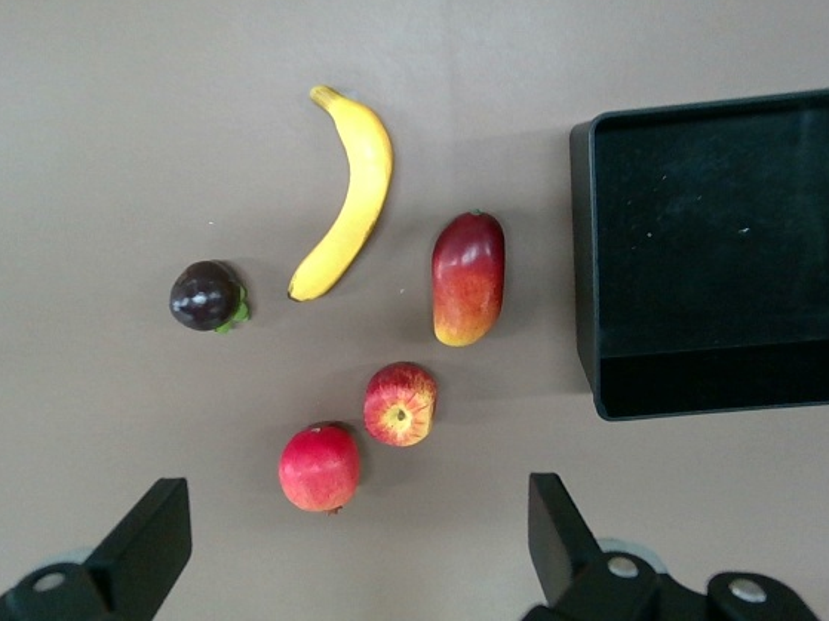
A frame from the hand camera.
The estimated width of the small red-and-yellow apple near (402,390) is 64 millimeters.
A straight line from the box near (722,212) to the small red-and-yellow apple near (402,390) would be 325 millimeters long.
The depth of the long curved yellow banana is 481 millimeters.
